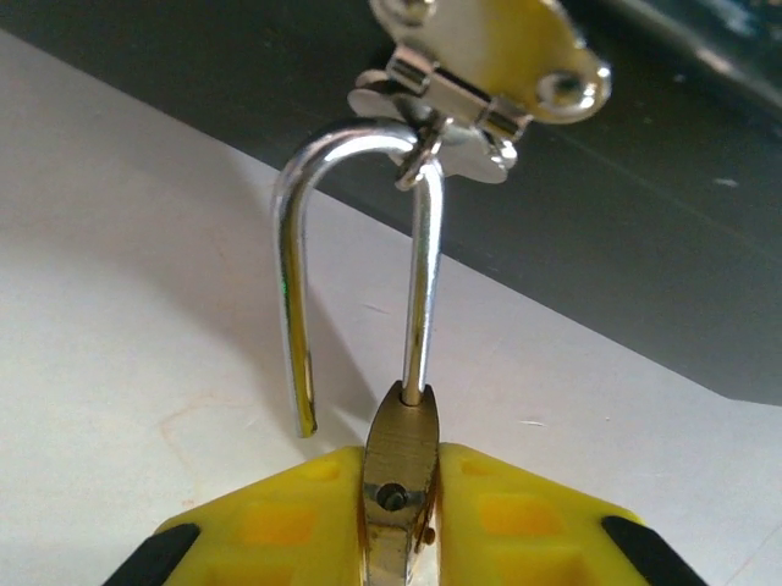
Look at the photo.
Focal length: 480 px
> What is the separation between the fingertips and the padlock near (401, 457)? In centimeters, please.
1.0 cm
